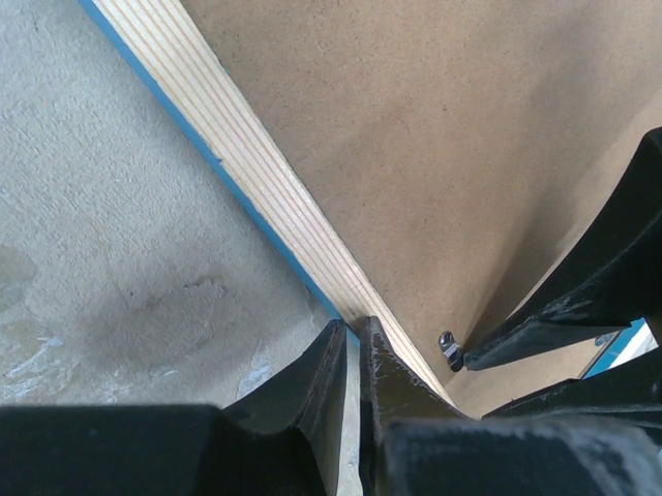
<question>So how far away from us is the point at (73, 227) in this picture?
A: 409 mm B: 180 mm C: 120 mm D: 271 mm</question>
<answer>C</answer>
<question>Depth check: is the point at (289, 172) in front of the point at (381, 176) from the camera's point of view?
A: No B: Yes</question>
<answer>B</answer>
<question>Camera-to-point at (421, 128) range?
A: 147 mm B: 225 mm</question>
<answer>A</answer>
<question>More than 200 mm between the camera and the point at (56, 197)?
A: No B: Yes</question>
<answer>A</answer>
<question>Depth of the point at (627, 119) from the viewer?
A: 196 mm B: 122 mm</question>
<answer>A</answer>
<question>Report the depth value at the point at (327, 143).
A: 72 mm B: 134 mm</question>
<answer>B</answer>
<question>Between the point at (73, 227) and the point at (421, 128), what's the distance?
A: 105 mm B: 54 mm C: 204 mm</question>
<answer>A</answer>
